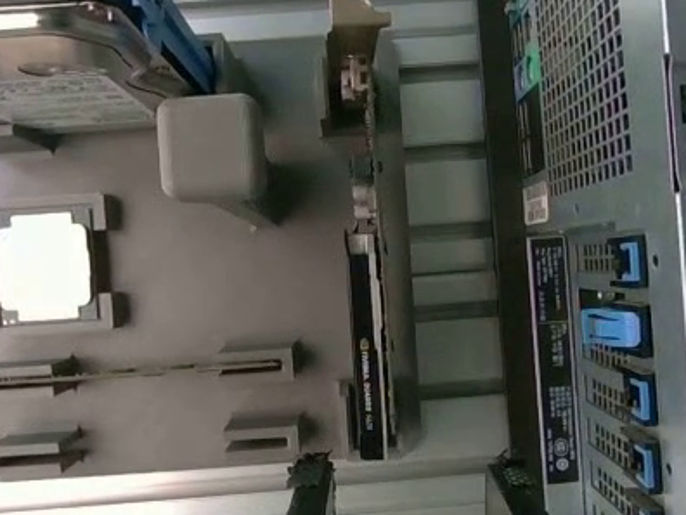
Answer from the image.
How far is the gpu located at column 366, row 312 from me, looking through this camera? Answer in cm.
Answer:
Looks like 26.2 centimeters.
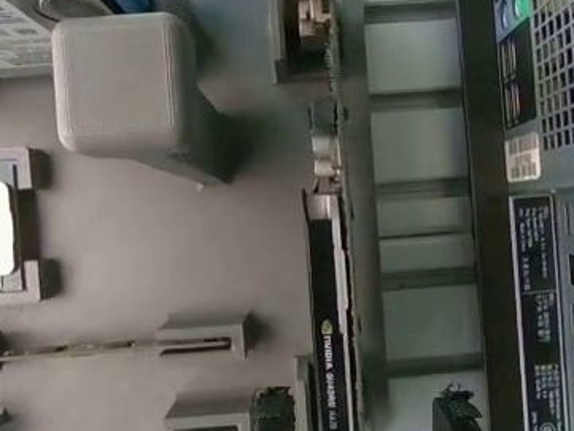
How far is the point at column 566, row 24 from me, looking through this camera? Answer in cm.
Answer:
Looks like 19.2 centimeters.
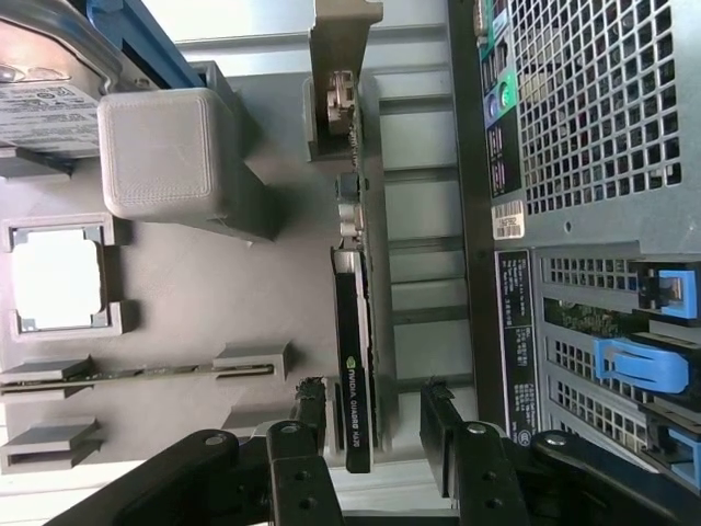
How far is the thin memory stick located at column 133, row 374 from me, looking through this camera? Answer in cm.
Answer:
Looks like 22.1 centimeters.
